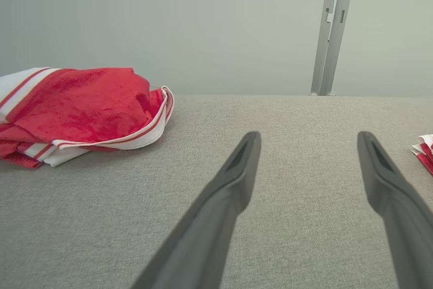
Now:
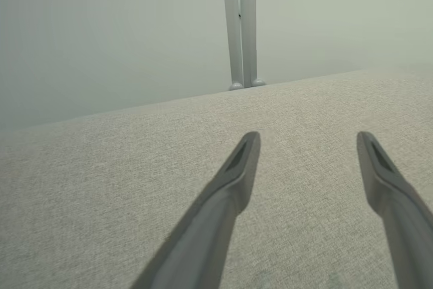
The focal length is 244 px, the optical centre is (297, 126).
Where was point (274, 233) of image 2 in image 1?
[345, 177]
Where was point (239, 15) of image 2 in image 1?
[328, 40]
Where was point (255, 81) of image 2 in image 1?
[329, 93]
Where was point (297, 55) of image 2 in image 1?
[368, 78]
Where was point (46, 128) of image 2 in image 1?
[204, 96]
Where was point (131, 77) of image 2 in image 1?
[240, 75]
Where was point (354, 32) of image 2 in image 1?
[425, 65]
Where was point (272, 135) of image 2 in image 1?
[347, 127]
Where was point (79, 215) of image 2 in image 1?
[236, 144]
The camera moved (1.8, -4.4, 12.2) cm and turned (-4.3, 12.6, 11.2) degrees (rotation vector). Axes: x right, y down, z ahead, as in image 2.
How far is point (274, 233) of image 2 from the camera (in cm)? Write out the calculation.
Same point in image 1: (345, 177)
Lens distortion: small
With the camera's turn undone = (345, 177) rotated by (4.3, -12.6, -11.2) degrees = (298, 153)
Disparity in y = 153 - 233 = -80 px
Pixels from centre = 153 - 126 = 27 px
Depth = (focal length * move down - pixels from centre * move ahead) / disparity = (244 * (-4.4) - 27 * 12.2) / (-80) = (-1073.6 - 329.4) / (-80) = -1403 / (-80) = 17.5 cm
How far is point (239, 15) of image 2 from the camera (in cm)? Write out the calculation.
Same point in image 1: (328, 40)
Lens distortion: small
With the camera's turn undone = (328, 40) rotated by (4.3, -12.6, -11.2) degrees = (255, 19)
Disparity in x = 255 - 239 = 16 px
Pixels from centre = 255 - 297 = -42 px
Depth = (focal length * move right - pixels from centre * move ahead) / disparity = (244 * 1.8 - (-42) * 12.2) / 16 = (439.2 - (-512.4)) / 16 = 951.6 / 16 = 59.5 cm
